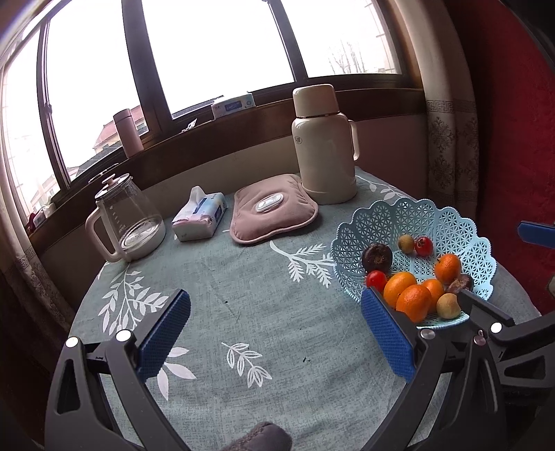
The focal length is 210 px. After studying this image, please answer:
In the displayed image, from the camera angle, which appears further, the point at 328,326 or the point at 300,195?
the point at 300,195

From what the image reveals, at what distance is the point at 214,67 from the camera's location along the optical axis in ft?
1.920

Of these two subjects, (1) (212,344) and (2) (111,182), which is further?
(2) (111,182)

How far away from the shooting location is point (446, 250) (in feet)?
0.768

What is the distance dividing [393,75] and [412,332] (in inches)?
41.55

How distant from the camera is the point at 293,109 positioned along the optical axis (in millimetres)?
578

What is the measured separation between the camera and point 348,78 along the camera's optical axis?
0.650m

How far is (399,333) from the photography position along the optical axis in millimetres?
67

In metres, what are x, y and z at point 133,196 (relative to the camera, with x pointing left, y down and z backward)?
(0.339, -0.077, -0.424)

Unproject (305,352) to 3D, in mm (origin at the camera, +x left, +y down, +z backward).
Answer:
(-32, 132, -200)

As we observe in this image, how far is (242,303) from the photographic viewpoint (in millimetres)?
280

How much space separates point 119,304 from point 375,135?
0.907 metres

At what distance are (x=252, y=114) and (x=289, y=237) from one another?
0.411m

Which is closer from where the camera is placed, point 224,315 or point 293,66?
point 224,315

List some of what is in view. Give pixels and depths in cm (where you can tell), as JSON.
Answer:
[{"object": "glass kettle", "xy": [127, 219]}, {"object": "dark round fruit", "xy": [377, 257], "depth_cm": 24.8}, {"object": "light blue lattice basket", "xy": [399, 222], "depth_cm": 29.0}, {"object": "tissue pack", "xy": [199, 217], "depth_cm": 42.7}, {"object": "cream thermos", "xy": [323, 146], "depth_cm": 38.2}]

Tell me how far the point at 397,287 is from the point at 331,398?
13.3cm

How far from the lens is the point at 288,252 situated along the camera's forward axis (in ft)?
1.113

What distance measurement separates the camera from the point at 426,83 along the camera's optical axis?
0.541 metres
